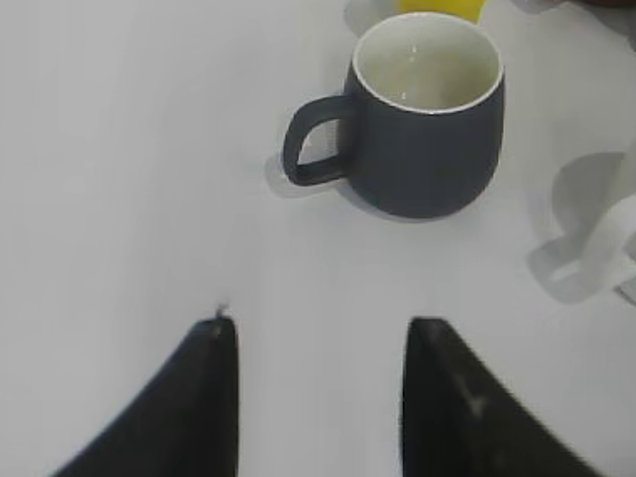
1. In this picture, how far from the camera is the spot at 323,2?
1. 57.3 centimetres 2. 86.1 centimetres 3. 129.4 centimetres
1. 57.3 centimetres
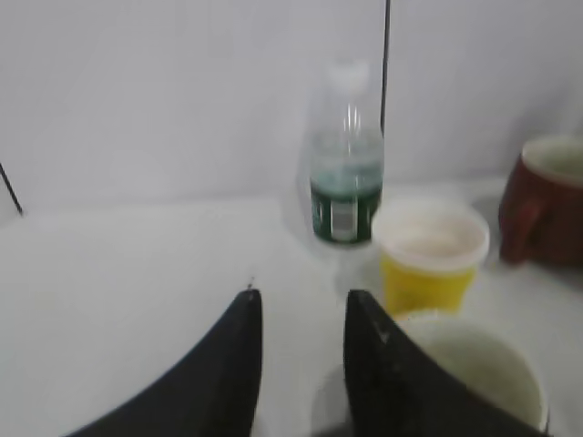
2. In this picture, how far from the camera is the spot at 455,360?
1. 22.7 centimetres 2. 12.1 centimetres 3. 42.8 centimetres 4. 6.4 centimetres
1. 22.7 centimetres
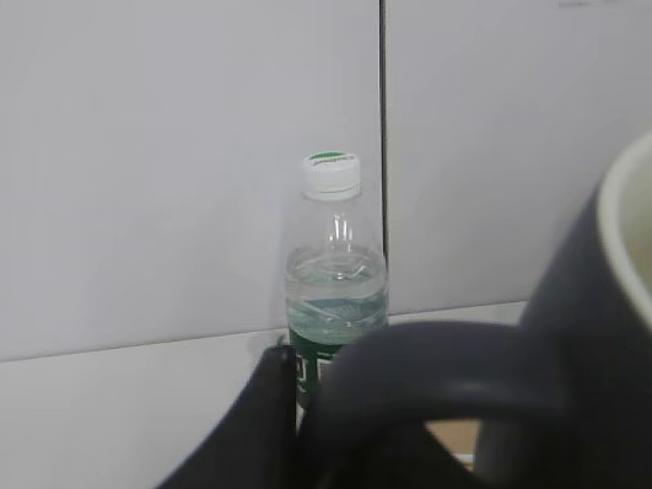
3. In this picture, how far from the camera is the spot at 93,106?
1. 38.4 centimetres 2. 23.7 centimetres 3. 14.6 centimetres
1. 38.4 centimetres
